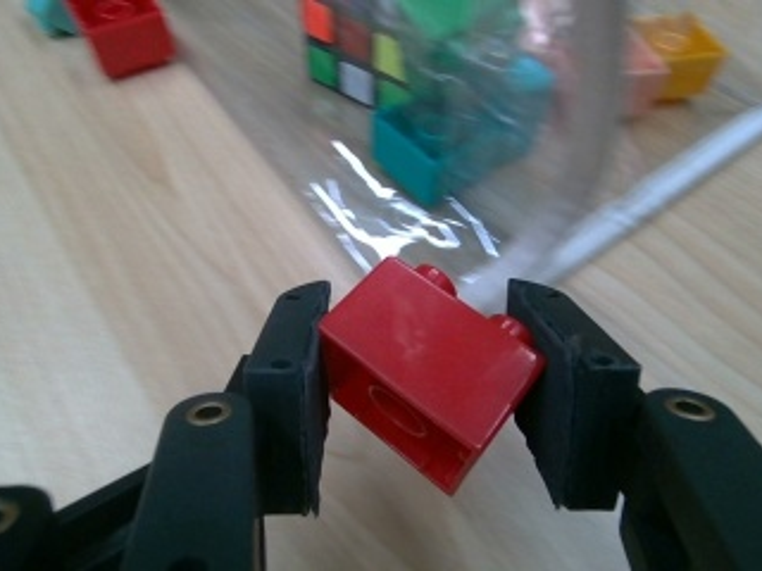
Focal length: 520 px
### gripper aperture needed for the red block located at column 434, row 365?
2.9 centimeters

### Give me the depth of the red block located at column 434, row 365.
7.4 centimeters

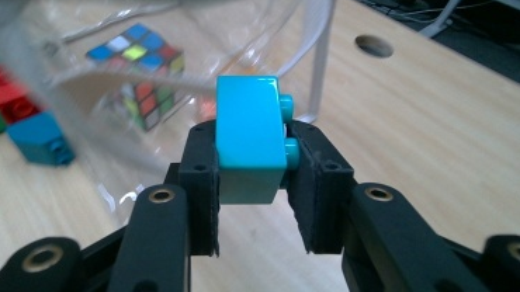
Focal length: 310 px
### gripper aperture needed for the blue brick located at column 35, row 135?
3.3 centimeters

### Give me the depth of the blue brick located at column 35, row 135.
21.7 centimeters

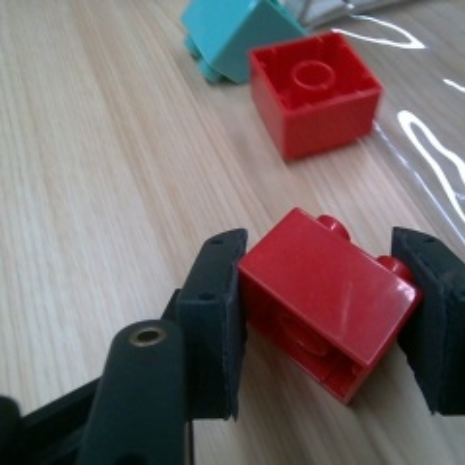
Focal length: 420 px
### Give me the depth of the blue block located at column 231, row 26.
13.9 centimeters

